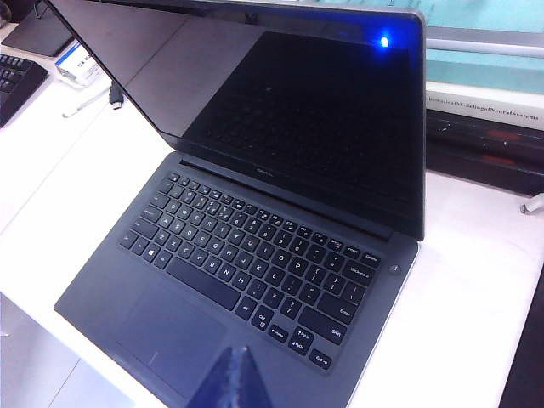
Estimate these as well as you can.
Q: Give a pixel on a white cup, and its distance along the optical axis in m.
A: No white cup in view, so I can't say.
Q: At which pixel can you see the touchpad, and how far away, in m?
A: (171,332), 0.370 m
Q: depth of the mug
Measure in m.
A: I can't answer that: there isn't a mug in the photo.
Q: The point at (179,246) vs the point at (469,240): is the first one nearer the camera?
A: No
